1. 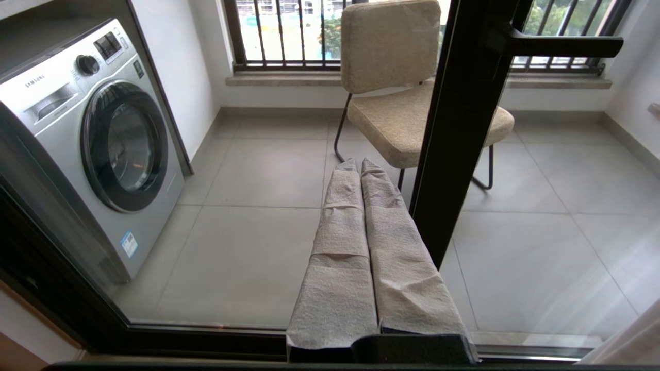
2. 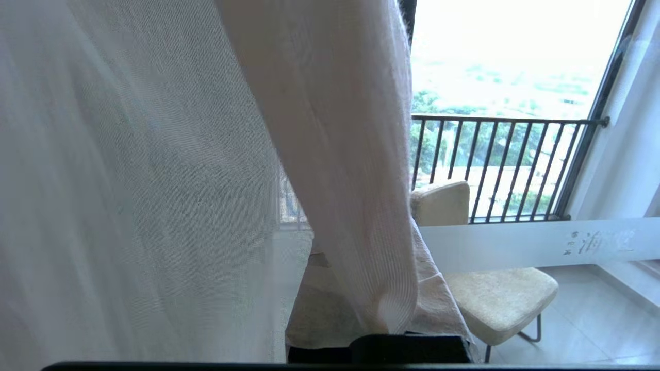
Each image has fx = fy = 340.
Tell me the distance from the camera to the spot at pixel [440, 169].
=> approximately 2.09 m
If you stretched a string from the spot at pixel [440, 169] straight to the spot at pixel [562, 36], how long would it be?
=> approximately 1.00 m
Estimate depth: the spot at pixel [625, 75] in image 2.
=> approximately 2.00 m
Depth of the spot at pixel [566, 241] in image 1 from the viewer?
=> approximately 1.37 m
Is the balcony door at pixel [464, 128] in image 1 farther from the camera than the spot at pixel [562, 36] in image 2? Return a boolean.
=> false
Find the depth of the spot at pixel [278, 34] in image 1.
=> approximately 1.82 m
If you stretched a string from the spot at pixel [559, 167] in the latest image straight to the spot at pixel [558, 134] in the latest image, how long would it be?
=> approximately 0.24 m
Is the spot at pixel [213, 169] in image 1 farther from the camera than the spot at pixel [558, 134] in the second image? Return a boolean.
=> false
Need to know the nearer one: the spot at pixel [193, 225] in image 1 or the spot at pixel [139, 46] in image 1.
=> the spot at pixel [139, 46] in image 1
